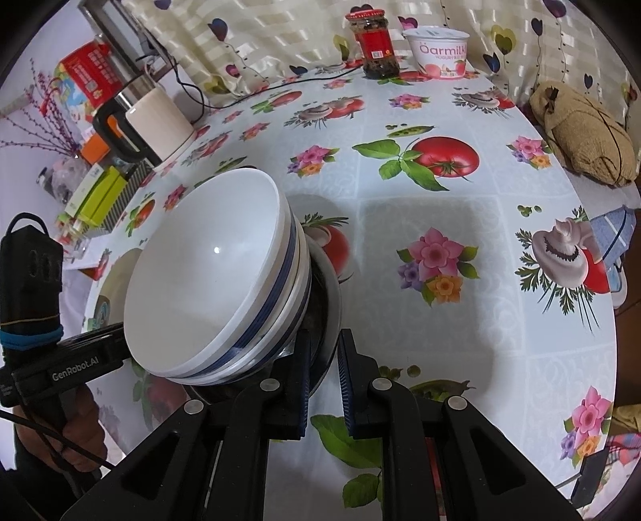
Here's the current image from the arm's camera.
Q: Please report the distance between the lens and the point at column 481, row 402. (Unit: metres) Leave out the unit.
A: 0.106
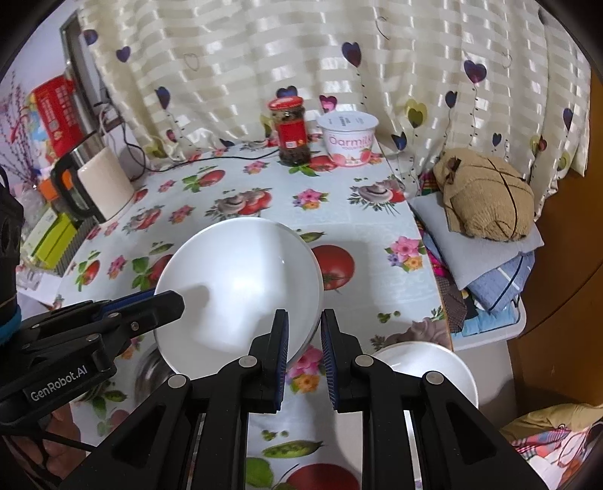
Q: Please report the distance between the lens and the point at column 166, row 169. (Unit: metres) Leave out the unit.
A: 0.568
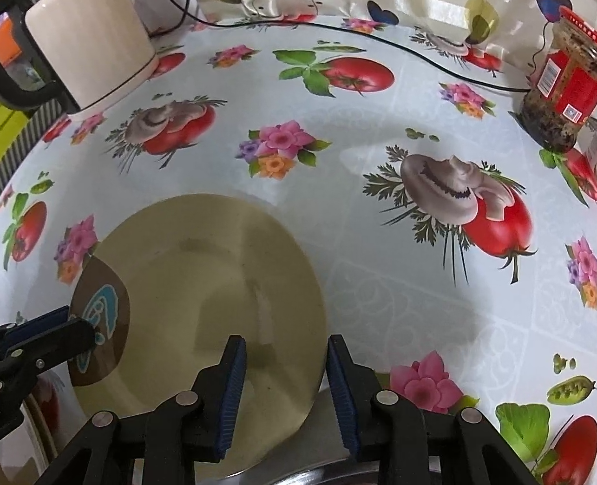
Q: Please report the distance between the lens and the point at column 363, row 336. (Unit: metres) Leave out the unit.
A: 0.129
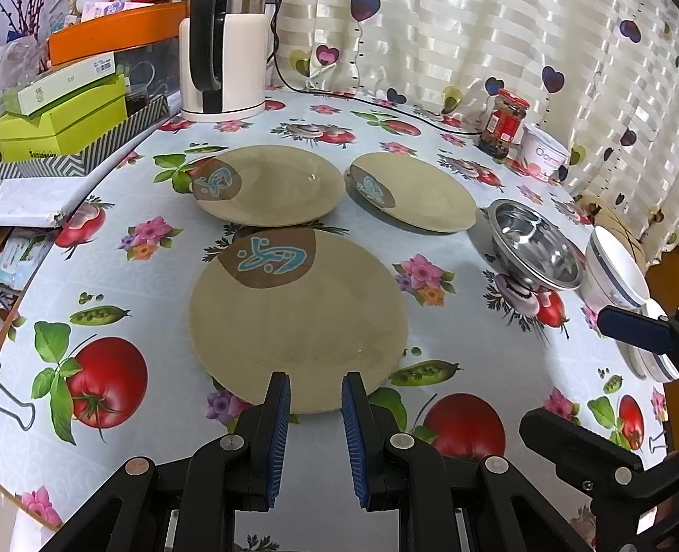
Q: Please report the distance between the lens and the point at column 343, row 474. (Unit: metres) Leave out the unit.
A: 0.151
